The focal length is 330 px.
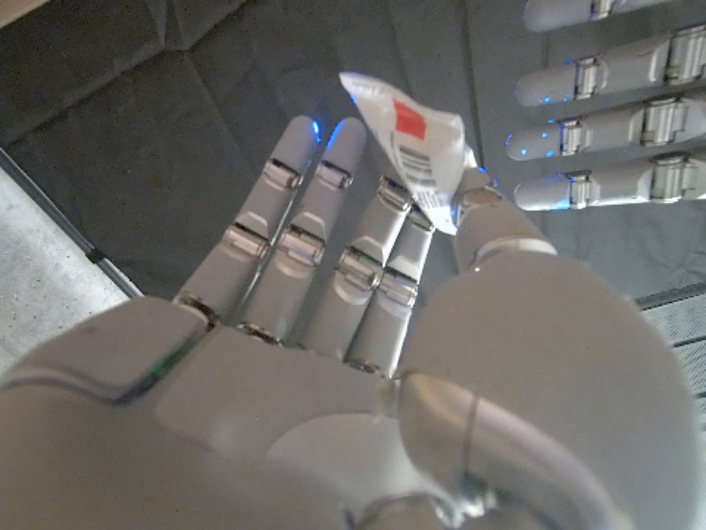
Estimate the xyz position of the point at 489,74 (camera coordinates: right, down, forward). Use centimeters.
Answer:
(20.6, -26.8, 52.1)

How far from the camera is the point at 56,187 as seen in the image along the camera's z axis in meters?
0.58

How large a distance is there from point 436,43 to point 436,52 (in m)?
0.01

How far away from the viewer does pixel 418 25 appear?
48.3cm

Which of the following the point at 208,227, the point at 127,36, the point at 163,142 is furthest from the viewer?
the point at 208,227

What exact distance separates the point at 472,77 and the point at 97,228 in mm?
728

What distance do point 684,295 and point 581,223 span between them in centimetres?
33.9

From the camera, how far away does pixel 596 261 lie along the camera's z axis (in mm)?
718

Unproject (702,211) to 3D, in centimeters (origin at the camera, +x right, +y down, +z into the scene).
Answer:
(66.7, -9.4, 66.9)

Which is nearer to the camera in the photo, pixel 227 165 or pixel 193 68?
pixel 193 68

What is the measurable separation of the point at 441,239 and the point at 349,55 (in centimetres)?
35.0

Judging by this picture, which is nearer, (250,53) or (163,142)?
(250,53)

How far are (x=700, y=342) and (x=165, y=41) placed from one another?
4.194 ft

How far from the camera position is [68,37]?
0.47 meters

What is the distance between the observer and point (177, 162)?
56.9 centimetres

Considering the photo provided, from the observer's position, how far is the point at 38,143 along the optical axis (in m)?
0.54

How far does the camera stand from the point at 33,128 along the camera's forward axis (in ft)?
1.72

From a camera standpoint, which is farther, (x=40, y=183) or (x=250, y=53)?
(x=40, y=183)

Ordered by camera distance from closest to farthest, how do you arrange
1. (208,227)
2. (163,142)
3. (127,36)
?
1. (127,36)
2. (163,142)
3. (208,227)

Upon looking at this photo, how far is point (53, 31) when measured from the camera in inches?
18.11

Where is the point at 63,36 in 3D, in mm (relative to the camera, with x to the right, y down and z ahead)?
(-422, -308, 464)

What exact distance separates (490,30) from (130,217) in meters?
0.68

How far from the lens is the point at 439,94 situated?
53.2 centimetres
